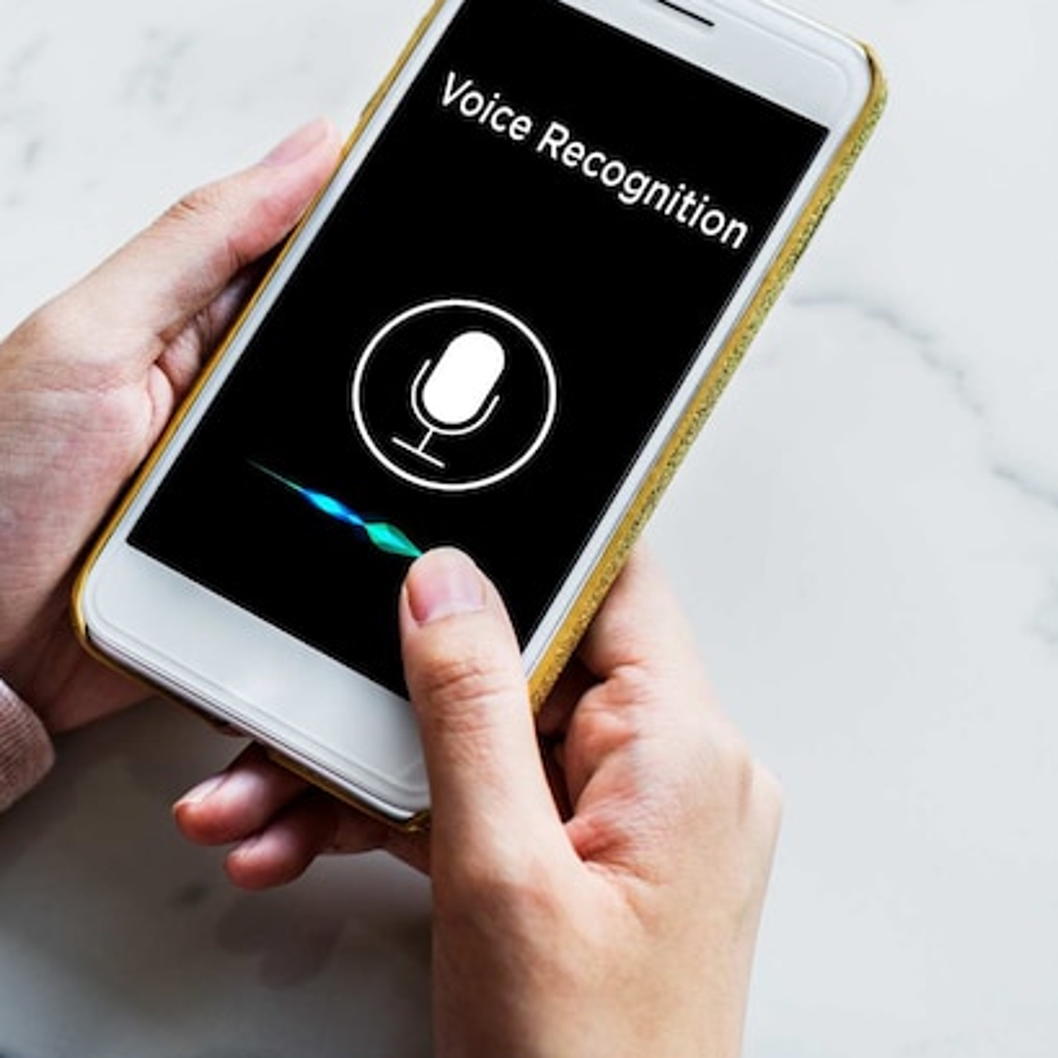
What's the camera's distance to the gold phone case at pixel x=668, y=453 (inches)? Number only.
18.7
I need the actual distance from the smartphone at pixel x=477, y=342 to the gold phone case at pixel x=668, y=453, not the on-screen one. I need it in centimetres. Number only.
3.5
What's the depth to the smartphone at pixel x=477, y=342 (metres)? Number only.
0.483
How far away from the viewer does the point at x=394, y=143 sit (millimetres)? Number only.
492
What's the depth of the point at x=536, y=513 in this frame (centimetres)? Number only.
47.8
